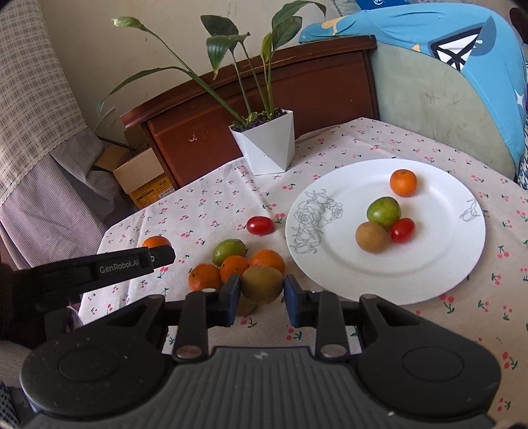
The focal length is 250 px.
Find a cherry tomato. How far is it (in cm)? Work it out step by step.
Location: (260, 225)
Edge pixels: (245, 226), (274, 226)
Size in pixels = 274 - 245 = 29 px
Actual size ≈ 3.2 cm
Distance = focal length × actual size / size in pixels = 250 × 3.2 / 29 = 27.6 cm
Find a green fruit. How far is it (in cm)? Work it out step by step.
Location: (228, 251)
Edge pixels: (211, 257), (244, 243)
Size in pixels = √((244 - 211)² + (257 - 243)²) = 36 px
Actual size ≈ 3.5 cm
Distance = focal length × actual size / size in pixels = 250 × 3.5 / 36 = 24.3 cm
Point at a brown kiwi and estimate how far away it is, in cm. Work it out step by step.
Location: (262, 284)
Edge pixels: (260, 305), (263, 267)
Size in pixels = √((263 - 260)² + (305 - 267)²) = 38 px
Actual size ≈ 2.2 cm
Distance = focal length × actual size / size in pixels = 250 × 2.2 / 38 = 14.5 cm
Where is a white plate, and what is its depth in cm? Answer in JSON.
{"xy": [429, 274], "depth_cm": 15.4}
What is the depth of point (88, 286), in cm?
10.3
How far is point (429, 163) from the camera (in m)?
0.26
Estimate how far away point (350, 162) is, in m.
0.33
